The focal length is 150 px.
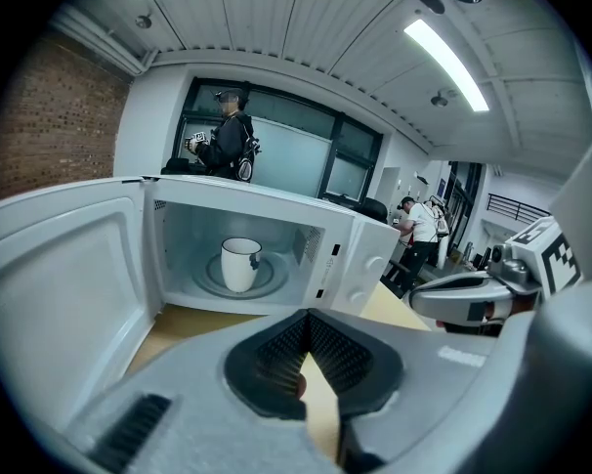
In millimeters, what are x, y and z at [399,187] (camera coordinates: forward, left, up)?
(1903, -1560, 771)

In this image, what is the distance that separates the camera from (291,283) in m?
0.341

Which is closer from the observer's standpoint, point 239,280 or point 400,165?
point 239,280

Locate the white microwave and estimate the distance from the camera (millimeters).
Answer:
(362, 254), 230 millimeters

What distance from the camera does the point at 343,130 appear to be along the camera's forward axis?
2.136 m

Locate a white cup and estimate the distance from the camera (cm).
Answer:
(241,263), 24.5 cm

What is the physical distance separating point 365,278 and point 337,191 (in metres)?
2.478

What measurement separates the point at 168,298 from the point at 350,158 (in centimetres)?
283.3

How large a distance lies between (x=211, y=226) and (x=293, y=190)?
2.044 metres

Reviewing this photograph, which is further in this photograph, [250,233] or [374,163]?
[374,163]

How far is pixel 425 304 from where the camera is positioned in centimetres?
11.7

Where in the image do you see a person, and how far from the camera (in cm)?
(227, 138), 85.5 cm

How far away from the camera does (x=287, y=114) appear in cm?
191.4

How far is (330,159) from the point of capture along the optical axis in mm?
2239

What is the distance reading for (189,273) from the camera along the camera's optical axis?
28.0 centimetres

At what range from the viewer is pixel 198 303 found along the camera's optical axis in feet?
0.779

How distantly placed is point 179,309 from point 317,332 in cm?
29.9

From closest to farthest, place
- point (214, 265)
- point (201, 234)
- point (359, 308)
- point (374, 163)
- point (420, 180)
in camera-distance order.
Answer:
point (359, 308) < point (214, 265) < point (201, 234) < point (420, 180) < point (374, 163)

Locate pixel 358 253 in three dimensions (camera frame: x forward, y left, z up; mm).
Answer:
(229, -102, -27)

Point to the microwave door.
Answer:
(56, 276)

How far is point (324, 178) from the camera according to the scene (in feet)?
7.652
